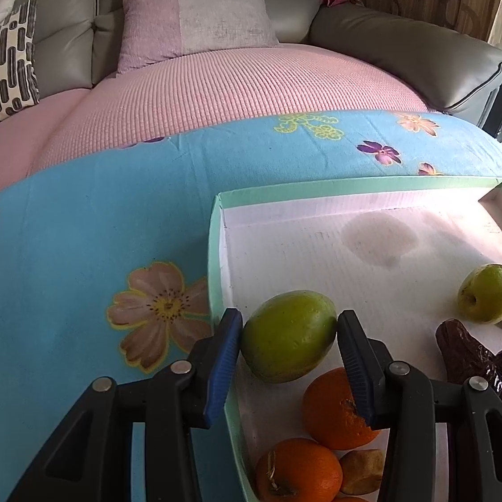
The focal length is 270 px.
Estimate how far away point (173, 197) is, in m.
0.206
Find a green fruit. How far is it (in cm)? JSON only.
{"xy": [289, 337], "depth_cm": 10.5}
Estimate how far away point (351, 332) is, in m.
0.100
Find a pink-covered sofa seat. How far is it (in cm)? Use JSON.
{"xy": [215, 99], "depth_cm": 33.6}
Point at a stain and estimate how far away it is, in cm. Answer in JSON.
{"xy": [376, 236], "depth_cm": 19.0}
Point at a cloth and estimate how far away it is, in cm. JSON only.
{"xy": [81, 219], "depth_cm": 18.4}
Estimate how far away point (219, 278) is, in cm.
13.4
